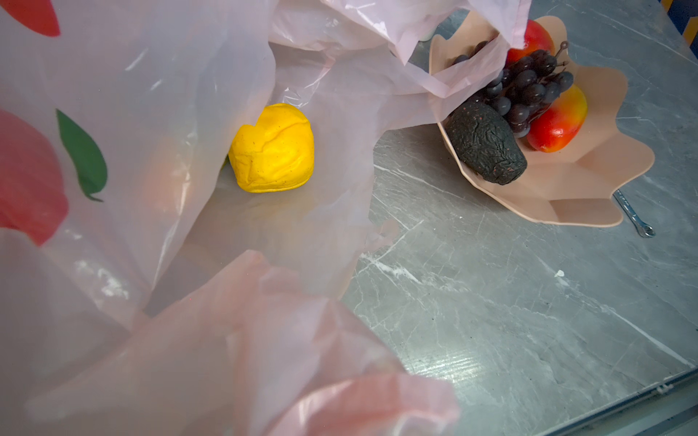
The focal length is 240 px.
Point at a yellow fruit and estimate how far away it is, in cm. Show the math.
Pixel: (272, 149)
Opposite edges: (229, 160), (313, 139)
Size in the image = sqrt((313 - 229)^2 + (160 - 139)^2) = 87 px
Actual size ≈ 7.2 cm
Distance from the camera = focal length * actual size / size in the image = 240 * 7.2 / 87 = 19.9 cm
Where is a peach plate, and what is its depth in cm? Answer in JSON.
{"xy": [565, 186], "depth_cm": 28.8}
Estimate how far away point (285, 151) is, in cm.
20.4
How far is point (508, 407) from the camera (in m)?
0.232
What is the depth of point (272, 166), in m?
0.203
